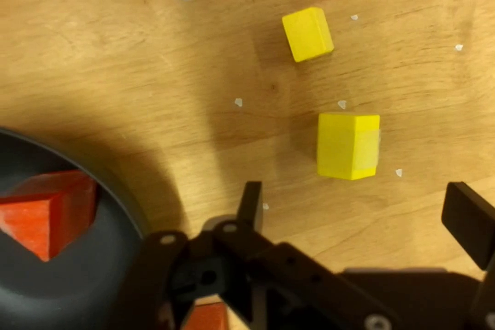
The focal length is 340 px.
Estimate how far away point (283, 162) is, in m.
0.244
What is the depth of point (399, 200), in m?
0.265
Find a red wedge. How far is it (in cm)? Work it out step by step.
Position in the image: (46, 207)
Edge pixels: (26, 179), (75, 238)
Size in pixels = sqrt((75 - 26)^2 + (238 - 179)^2) = 77 px
Real size: about 4.4 cm
Depth = focal length * real size / size in pixels = 340 * 4.4 / 77 = 19.4 cm
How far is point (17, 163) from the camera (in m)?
0.210
